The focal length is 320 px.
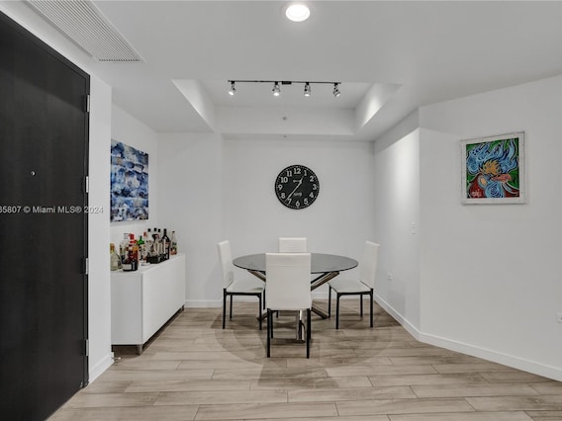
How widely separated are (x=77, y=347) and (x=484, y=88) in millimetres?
3894

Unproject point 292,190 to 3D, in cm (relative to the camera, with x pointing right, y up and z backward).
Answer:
(17, 30, -482)

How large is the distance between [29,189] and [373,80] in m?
2.56

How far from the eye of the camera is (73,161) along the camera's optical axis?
2.35m

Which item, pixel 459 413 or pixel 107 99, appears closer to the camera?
pixel 459 413

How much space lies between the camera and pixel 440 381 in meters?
2.47

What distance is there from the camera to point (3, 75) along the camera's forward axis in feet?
5.80

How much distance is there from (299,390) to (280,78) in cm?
243

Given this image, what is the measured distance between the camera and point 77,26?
6.33 ft

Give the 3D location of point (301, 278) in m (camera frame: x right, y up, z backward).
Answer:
(0.19, -0.61, -2.91)

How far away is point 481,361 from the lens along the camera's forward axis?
2.82 metres

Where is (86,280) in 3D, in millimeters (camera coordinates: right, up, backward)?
(-1455, -523, -2481)

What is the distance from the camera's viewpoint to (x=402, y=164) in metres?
3.79

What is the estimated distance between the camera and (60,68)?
2.21 m

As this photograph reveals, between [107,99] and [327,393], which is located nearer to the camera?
[327,393]

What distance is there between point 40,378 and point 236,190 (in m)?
3.19

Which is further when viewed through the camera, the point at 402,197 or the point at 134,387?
the point at 402,197

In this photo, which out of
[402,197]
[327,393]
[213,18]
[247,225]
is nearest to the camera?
[213,18]

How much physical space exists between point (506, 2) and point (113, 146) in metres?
3.28

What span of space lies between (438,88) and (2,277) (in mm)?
3392

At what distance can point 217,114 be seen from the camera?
445 cm

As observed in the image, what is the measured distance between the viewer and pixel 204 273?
14.5ft

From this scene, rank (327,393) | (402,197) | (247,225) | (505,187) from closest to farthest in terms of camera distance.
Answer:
(327,393), (505,187), (402,197), (247,225)
